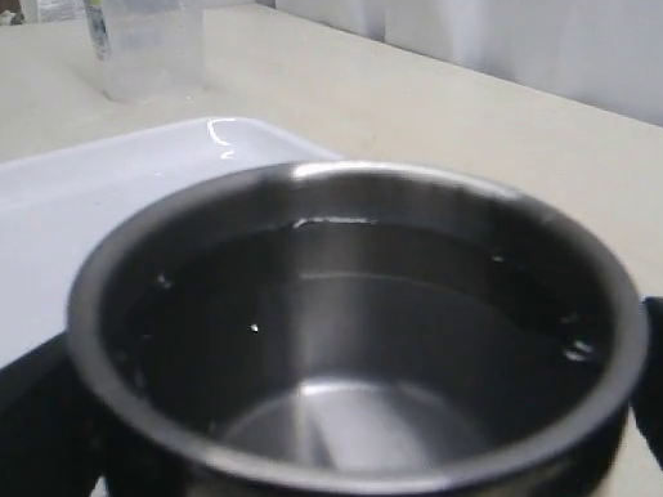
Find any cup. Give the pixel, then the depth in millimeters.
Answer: (x=364, y=346), 128 millimetres
